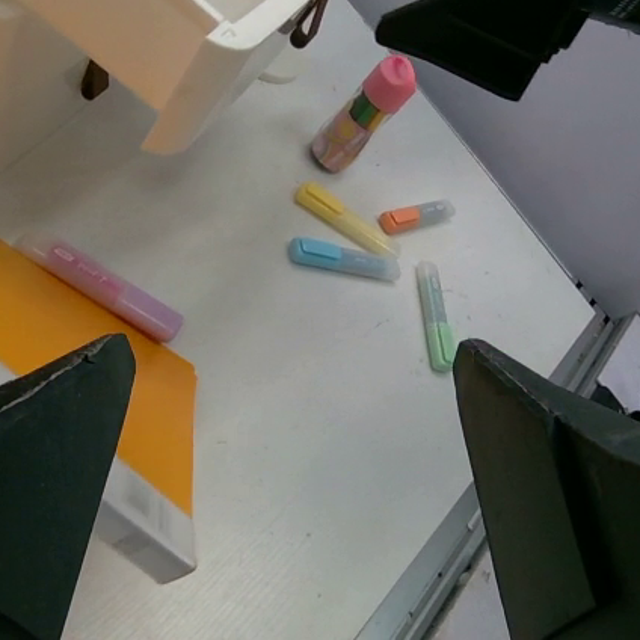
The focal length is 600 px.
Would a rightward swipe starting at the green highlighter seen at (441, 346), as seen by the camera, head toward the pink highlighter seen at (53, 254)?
No
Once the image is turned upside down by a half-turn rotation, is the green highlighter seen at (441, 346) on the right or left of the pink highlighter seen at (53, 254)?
Left
